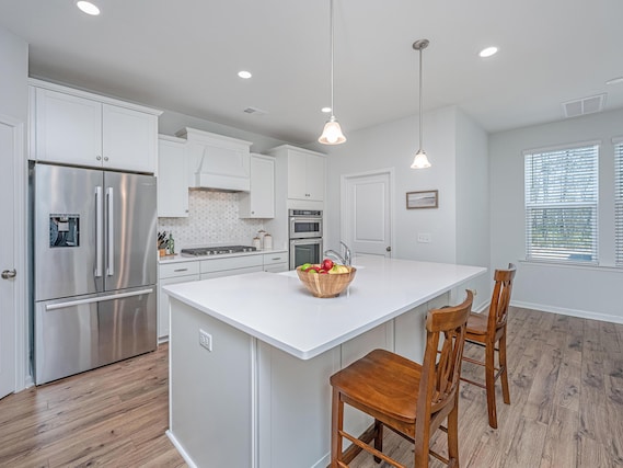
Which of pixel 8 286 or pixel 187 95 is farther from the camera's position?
pixel 187 95

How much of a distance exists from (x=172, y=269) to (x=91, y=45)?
2053mm

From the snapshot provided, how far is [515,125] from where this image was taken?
449 centimetres

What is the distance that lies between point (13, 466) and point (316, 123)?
166 inches

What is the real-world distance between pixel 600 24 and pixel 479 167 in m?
2.31

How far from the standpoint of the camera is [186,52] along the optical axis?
2.37 metres

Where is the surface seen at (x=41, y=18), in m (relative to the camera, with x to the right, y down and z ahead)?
(-1.82, -1.45, 1.92)

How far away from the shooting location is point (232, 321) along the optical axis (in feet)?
3.81

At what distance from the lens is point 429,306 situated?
2353 mm

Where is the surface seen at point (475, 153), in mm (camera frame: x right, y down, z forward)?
(2279, -1116, 4307)

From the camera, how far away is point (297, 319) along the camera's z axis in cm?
119

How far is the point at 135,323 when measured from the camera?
2.80 m

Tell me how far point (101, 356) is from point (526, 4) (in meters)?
4.17

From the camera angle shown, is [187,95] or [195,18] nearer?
[195,18]

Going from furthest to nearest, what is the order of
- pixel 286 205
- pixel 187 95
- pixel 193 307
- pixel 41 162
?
pixel 286 205 > pixel 187 95 > pixel 41 162 > pixel 193 307

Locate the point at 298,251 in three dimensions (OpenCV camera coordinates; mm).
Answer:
(-216, 269, 4553)

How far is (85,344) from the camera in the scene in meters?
2.49

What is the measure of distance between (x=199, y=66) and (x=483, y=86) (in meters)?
2.78

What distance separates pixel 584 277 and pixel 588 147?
68.0 inches

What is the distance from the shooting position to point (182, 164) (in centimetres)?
348

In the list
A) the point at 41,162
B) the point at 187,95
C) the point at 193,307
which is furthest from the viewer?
the point at 187,95

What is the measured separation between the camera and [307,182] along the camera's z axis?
468cm

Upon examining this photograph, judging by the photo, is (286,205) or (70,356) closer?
(70,356)
